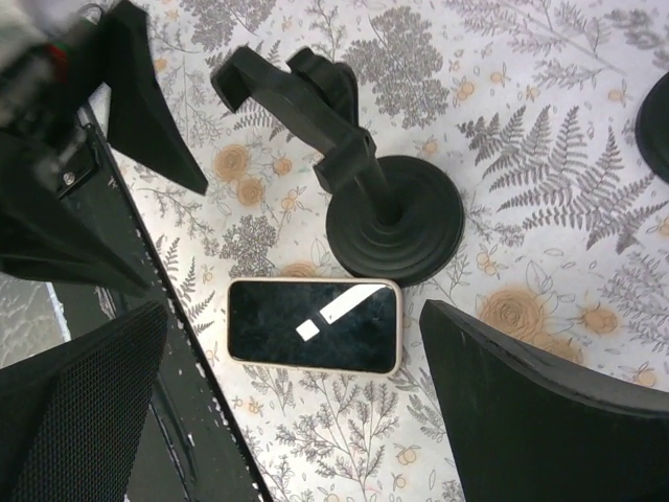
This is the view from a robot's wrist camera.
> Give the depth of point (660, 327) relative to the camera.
about 31.8 cm
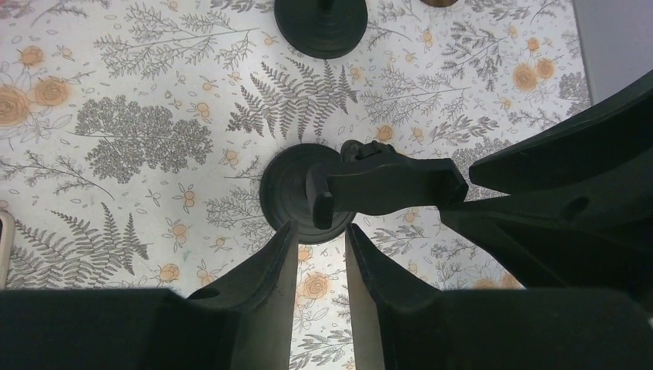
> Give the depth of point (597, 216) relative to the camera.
about 8.6 cm
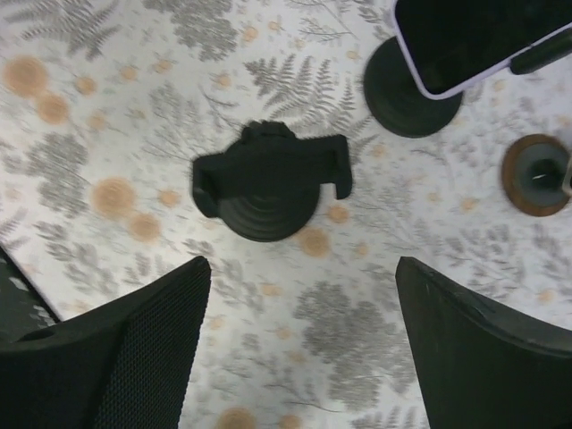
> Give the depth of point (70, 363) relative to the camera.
about 6.4 cm
